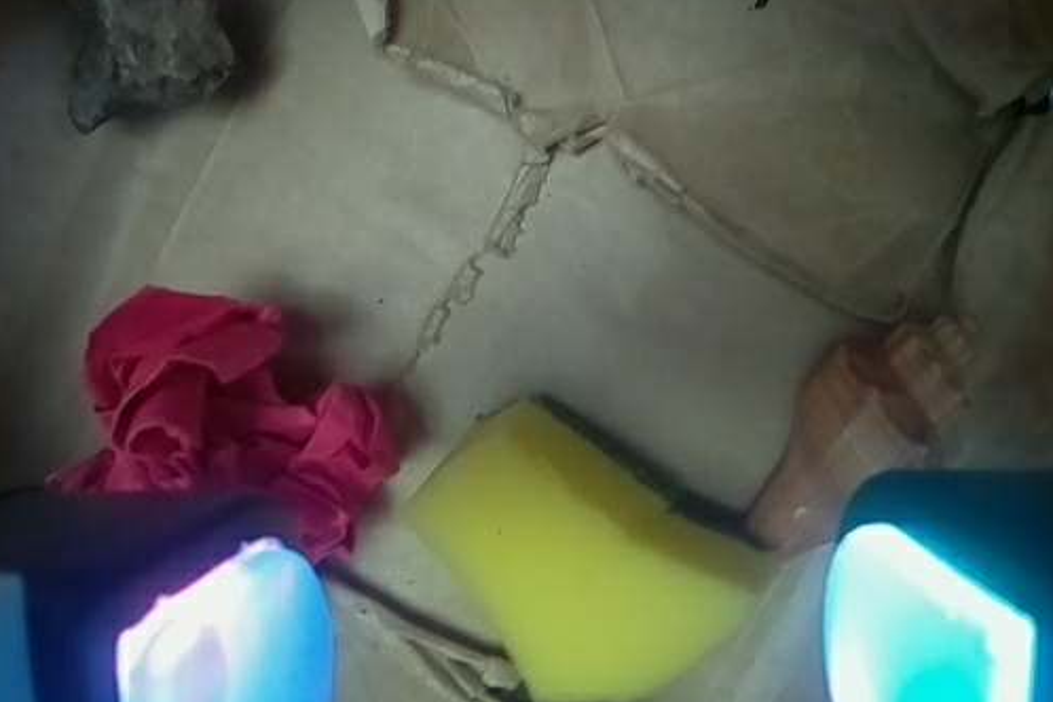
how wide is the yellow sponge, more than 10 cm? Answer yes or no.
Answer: no
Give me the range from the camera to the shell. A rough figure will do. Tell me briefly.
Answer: The shell sits about 13 cm away.
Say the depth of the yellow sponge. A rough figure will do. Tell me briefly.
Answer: That's 12 cm.
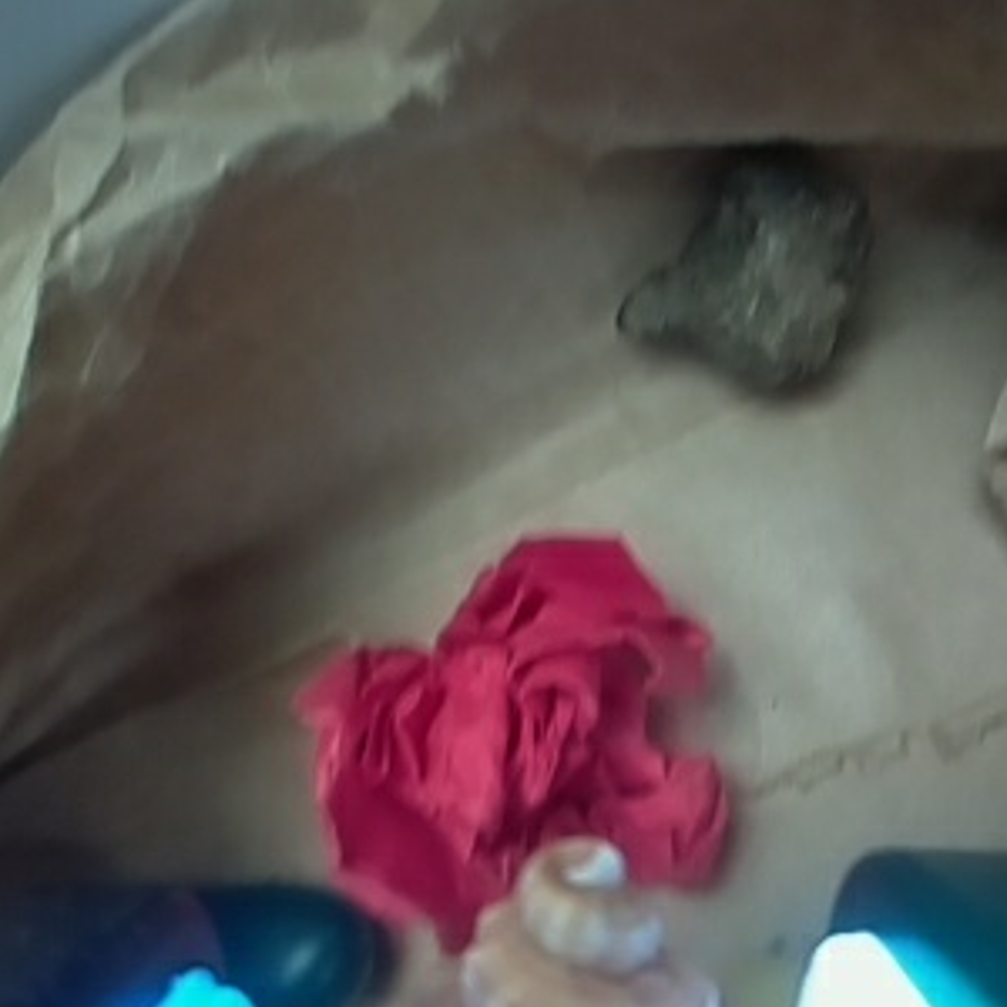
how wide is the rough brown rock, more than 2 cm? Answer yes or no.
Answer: yes
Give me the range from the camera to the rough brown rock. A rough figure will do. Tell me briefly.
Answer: The rough brown rock sits about 17 cm away.
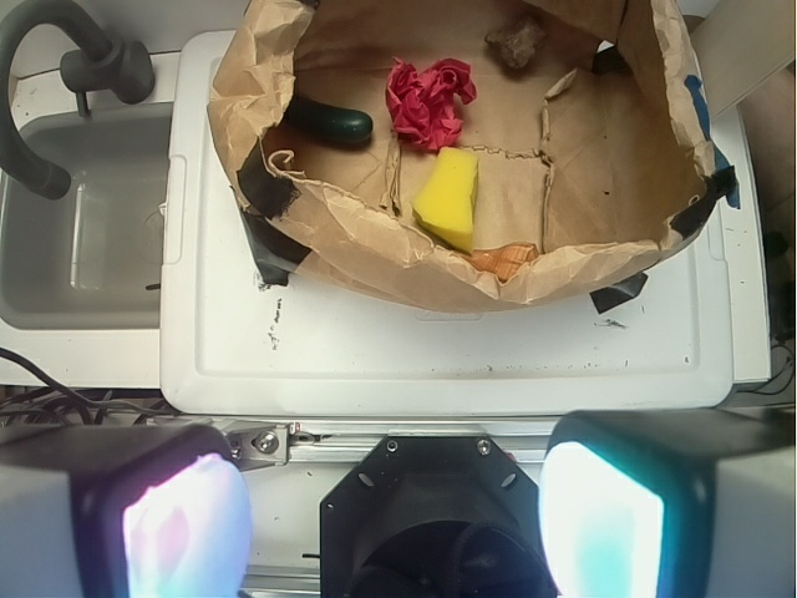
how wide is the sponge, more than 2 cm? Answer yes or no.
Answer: yes
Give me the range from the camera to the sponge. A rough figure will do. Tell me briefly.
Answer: The sponge sits about 26 cm away.
